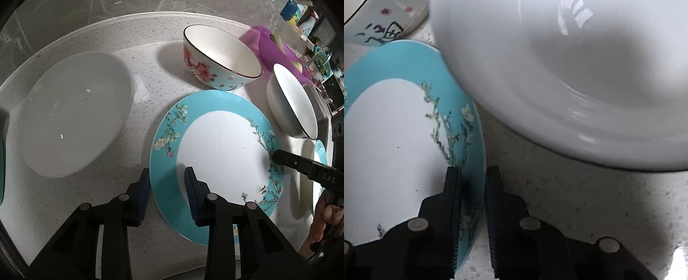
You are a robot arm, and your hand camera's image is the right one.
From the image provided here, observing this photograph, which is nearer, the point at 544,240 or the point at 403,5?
the point at 544,240

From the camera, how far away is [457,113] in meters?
0.145

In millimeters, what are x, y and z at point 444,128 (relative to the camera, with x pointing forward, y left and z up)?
(150, 42, 7)

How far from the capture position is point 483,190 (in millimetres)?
121

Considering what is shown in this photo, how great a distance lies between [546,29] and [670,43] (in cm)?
7.0

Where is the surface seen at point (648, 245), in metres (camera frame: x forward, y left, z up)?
(0.106, -0.065, -0.052)

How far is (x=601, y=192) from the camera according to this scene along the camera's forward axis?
4.74 inches

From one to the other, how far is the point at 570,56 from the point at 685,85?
0.062 meters

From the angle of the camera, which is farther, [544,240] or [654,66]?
[654,66]

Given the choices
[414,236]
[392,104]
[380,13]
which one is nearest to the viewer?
[414,236]

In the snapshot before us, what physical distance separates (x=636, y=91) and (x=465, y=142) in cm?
9.2

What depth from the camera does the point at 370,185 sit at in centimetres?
17.2

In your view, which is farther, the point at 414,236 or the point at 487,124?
the point at 487,124

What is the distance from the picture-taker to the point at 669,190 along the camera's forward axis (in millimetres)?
107

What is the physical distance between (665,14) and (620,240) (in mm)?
115

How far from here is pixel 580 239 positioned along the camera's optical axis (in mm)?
119

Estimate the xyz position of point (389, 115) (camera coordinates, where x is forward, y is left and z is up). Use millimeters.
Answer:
(174, 93, 17)

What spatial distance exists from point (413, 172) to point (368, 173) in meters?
0.050

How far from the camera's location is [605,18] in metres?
0.123

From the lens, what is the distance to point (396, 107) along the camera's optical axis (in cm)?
17.2

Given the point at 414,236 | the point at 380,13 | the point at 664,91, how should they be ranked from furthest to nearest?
the point at 380,13 → the point at 664,91 → the point at 414,236

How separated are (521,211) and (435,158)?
0.080 meters

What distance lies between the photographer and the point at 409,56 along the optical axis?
163mm
